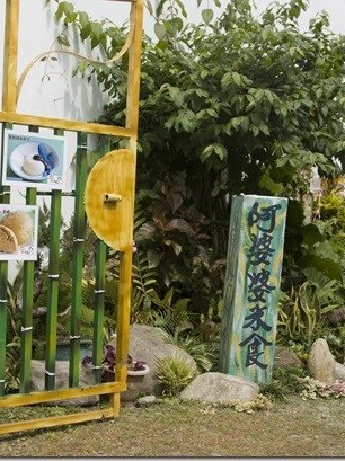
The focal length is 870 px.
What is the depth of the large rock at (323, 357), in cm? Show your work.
Opposite edges: (321, 338), (321, 381)
Actual span ≈ 33.0 cm
Span in pixels = 381 − 338 = 43 px
Depth = focal length × actual span ÷ span in pixels = 870 × 33.0 ÷ 43 = 667.7 cm
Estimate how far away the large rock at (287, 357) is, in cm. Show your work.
Opposite edges: (274, 364), (304, 364)
Actual span ≈ 23.7 cm
Span in pixels = 304 − 274 = 30 px
Depth = focal length × actual span ÷ span in pixels = 870 × 23.7 ÷ 30 = 687.3 cm
